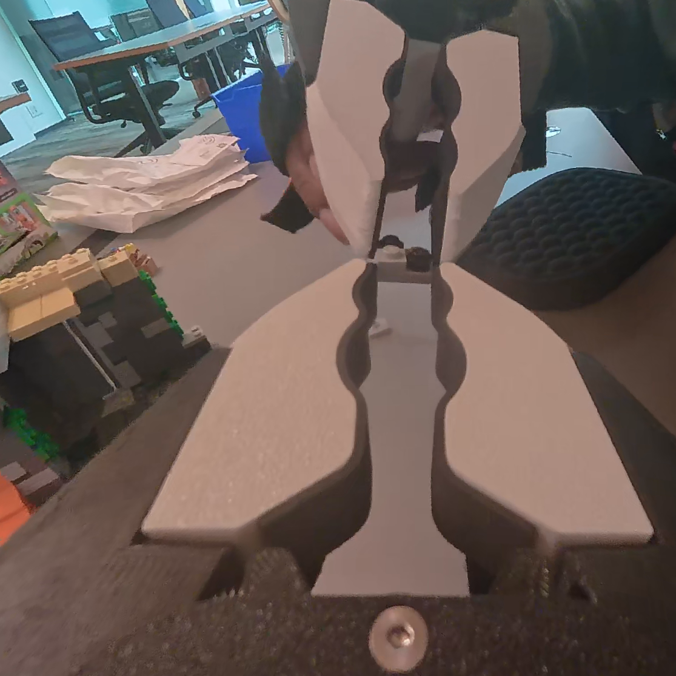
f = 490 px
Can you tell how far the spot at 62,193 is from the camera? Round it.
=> Depth: 71 cm.
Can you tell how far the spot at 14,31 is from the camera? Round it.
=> Depth: 532 cm.
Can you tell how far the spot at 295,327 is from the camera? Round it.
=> Depth: 10 cm.
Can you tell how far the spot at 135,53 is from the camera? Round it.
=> Depth: 284 cm.
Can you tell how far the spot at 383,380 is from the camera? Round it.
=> Depth: 29 cm.
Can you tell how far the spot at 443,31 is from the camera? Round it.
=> Depth: 17 cm.
